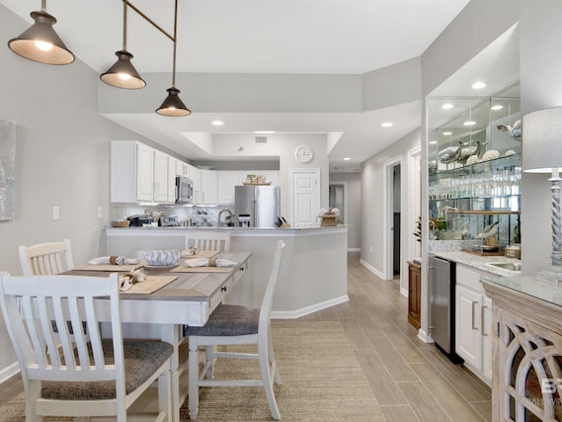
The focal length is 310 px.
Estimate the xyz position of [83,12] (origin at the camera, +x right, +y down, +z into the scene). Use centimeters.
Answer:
(-153, -154, 246)

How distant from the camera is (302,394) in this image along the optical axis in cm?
212

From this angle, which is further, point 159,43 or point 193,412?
point 159,43

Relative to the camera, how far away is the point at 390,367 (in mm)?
2469

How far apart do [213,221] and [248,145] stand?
182cm

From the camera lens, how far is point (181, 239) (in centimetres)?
372

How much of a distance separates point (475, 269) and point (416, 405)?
101 centimetres

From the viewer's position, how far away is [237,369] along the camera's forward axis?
8.08ft

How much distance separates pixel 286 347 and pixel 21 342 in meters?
2.03

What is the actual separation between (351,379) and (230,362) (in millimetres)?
982

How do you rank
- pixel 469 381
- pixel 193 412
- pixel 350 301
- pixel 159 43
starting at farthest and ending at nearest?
pixel 350 301
pixel 159 43
pixel 469 381
pixel 193 412

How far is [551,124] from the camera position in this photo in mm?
1298

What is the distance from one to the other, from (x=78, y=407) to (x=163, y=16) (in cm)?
262

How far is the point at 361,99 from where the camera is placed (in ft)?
11.0

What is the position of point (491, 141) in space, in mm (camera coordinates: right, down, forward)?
(1928, -633, 2772)

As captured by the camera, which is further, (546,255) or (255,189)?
(255,189)

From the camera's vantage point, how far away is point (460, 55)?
233 cm

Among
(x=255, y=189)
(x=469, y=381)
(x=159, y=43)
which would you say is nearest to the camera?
(x=469, y=381)

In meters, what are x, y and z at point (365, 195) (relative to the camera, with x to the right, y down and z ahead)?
(1.95, -0.36, 7.02)

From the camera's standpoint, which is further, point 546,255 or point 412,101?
point 412,101

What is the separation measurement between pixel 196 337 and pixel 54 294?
88 cm

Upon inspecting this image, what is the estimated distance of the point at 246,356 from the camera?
2.12 m

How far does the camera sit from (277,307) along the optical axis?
3.63 meters
